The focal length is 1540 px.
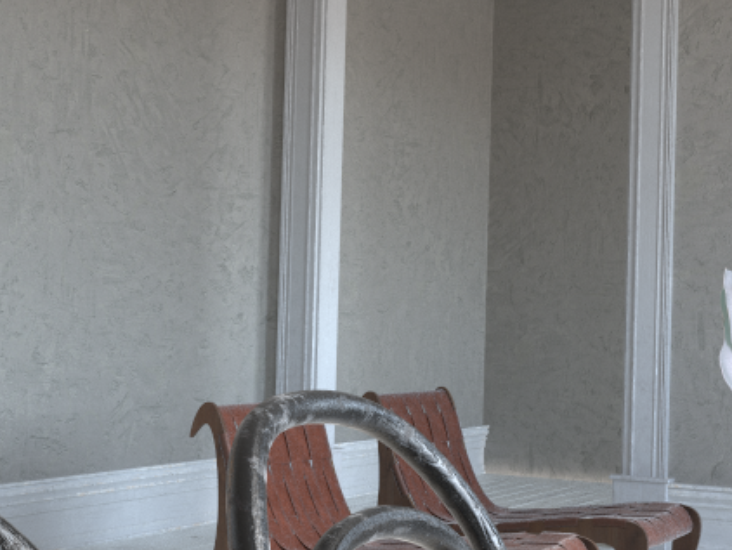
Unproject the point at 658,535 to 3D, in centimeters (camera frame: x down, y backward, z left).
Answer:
(78, -456, -88)

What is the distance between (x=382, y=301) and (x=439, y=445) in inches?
127

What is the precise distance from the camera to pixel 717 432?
20.4 ft

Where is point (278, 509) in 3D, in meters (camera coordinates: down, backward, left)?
(0.64, -4.22, 0.24)

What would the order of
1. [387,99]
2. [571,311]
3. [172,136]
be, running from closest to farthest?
[172,136], [387,99], [571,311]

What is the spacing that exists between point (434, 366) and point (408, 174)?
1139 millimetres

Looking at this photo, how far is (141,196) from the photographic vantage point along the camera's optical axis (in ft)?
21.5

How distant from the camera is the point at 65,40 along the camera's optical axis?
6.14 metres

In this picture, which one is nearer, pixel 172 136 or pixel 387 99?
pixel 172 136

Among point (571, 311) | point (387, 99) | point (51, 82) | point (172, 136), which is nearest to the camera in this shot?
point (51, 82)

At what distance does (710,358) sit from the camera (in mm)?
6258

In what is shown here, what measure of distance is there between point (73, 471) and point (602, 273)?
3.87 m

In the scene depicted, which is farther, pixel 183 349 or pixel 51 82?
pixel 183 349

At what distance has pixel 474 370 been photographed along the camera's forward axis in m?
9.28

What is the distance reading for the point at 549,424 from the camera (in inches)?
361

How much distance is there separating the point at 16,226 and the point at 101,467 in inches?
43.0

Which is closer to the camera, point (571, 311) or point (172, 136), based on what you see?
point (172, 136)

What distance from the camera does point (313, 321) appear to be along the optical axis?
23.7ft

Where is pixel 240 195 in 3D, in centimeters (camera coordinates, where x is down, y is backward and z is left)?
(-37, -717, 58)

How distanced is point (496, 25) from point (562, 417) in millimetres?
2433

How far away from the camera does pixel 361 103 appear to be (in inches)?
319

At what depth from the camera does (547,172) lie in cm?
922

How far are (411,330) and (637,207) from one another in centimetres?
244
